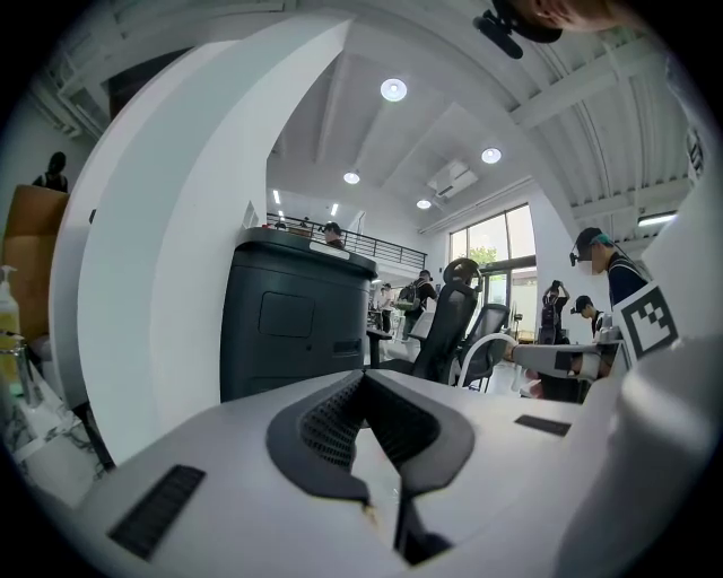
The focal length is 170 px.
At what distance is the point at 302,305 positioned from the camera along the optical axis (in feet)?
1.618

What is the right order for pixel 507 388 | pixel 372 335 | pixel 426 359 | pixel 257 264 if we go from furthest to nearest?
pixel 507 388 → pixel 372 335 → pixel 426 359 → pixel 257 264

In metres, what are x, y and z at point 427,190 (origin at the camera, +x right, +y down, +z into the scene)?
(2.153, -3.272, 4.875)

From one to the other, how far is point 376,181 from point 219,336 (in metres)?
5.943

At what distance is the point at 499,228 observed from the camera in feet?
13.126

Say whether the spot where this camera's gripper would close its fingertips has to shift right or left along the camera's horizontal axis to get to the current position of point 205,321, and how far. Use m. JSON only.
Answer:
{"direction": "left", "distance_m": 0.320}

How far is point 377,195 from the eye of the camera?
5338mm

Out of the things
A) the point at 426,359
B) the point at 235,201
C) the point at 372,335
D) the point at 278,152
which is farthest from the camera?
the point at 278,152

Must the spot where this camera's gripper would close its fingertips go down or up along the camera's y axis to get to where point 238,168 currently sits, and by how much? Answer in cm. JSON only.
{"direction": "up", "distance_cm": 31.1}

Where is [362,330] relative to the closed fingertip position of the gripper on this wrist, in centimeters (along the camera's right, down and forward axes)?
(-0.4, 9.5, 52.7)

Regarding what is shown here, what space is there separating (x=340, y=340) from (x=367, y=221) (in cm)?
548.5

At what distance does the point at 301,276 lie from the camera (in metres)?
0.493

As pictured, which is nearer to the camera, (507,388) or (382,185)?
(507,388)

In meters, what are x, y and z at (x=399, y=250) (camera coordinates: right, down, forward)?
(1.362, -1.461, 5.913)

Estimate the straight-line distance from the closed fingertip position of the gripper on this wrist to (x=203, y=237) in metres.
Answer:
0.335

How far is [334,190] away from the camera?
4923 mm

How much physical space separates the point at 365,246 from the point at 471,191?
12.255 ft

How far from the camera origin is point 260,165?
37.0 centimetres

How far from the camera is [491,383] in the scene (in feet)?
6.838

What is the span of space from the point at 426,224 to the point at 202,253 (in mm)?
6756

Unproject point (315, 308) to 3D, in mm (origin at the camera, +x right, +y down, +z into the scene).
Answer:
(-139, 55, 517)

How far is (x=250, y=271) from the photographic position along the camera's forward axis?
1.408 ft

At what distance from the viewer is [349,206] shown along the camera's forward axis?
5.196 m

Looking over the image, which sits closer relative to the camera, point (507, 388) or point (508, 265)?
point (507, 388)

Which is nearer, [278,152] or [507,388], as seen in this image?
[507,388]

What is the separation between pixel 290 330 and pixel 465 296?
30.35 inches

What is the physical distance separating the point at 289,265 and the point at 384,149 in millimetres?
5013
